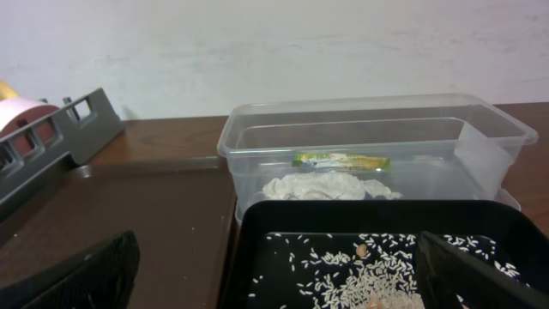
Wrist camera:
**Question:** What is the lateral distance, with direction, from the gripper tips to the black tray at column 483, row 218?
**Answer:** Looks like 21.7 centimeters to the right.

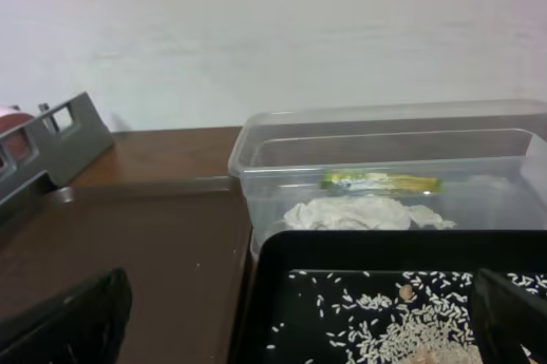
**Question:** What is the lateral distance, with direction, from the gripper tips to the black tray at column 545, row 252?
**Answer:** Looks like 21.0 centimeters to the right.

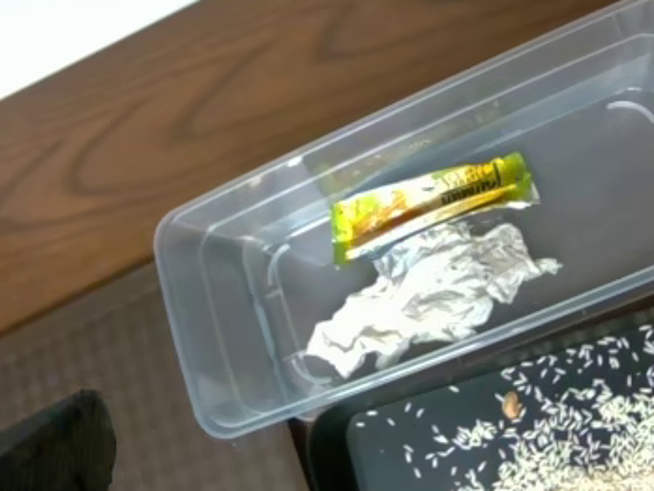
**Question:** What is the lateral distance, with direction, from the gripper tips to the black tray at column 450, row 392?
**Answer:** Looks like 2.8 centimeters to the right.

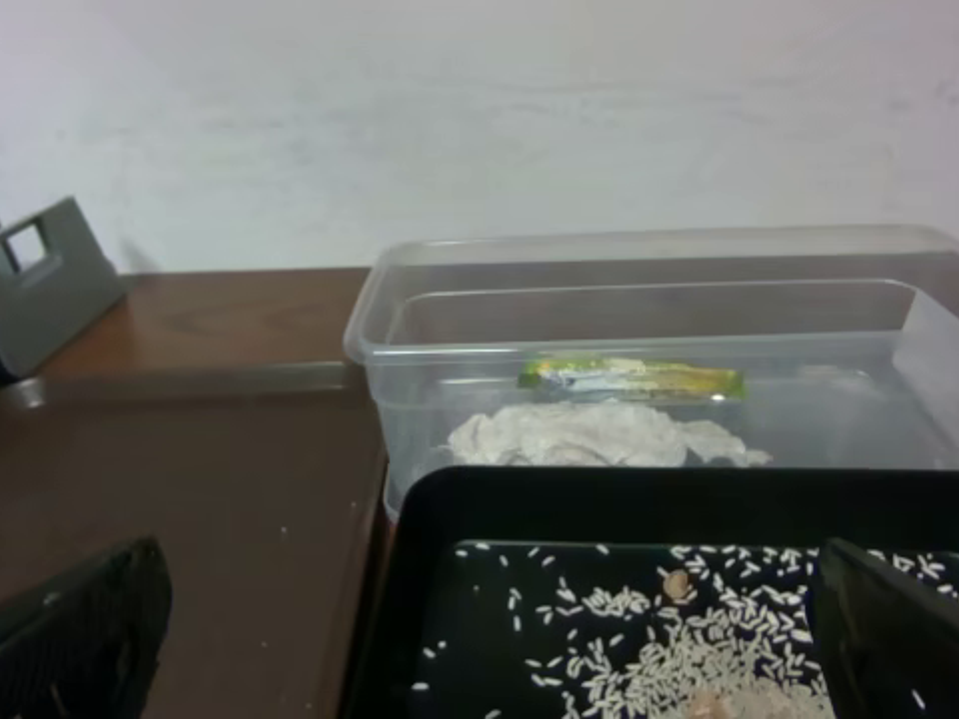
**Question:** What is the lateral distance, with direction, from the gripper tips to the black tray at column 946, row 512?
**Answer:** Looks like 20.8 centimeters to the right.

